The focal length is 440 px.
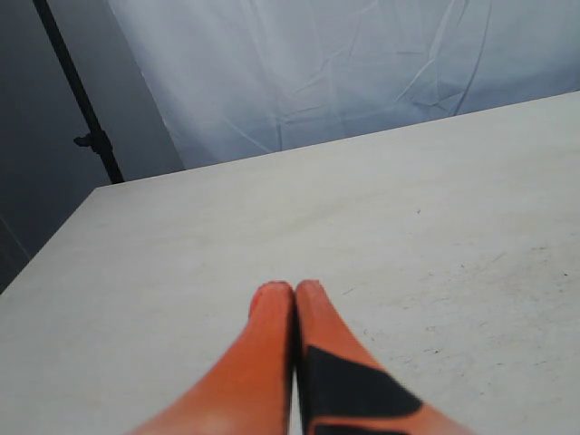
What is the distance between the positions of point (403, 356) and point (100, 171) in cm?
67.6

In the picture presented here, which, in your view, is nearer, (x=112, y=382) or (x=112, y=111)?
(x=112, y=382)

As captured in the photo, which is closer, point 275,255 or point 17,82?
point 275,255

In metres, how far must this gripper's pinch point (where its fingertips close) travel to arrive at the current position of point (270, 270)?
0.320

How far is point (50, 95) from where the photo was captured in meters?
0.756

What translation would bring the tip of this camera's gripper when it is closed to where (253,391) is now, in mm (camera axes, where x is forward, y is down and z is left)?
(-51, -2, 7)

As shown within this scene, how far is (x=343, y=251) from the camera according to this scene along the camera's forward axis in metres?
0.437

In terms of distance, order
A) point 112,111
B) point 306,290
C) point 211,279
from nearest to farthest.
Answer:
point 306,290 < point 211,279 < point 112,111

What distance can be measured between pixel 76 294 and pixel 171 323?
0.141 m

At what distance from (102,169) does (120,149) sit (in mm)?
73

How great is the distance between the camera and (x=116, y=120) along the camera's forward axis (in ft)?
2.436

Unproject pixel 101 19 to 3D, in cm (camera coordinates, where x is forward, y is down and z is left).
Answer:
(66.2, -26.1, 27.5)

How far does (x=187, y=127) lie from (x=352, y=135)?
272mm

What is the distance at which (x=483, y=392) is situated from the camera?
0.284 m

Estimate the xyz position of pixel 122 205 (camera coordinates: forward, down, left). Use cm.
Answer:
(65.0, 1.2, 24.0)

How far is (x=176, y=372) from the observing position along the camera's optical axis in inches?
13.92

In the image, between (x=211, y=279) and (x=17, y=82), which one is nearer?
(x=211, y=279)

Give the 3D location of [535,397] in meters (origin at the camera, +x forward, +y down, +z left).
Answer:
(0.275, 0.122, -0.150)

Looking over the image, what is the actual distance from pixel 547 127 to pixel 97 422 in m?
0.574

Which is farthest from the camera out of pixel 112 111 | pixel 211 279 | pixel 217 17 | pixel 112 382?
pixel 112 111

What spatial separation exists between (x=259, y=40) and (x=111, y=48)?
0.228 m

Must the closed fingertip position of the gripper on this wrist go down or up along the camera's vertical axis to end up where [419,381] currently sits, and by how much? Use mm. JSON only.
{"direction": "down", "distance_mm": 91}

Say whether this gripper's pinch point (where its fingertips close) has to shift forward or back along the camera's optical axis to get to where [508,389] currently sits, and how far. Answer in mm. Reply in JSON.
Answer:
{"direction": "forward", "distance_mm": 163}

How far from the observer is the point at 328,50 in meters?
0.658

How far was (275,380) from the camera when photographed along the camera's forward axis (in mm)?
73

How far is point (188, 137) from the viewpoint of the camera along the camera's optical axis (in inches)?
29.49

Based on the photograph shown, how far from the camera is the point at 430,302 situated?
35.7 cm
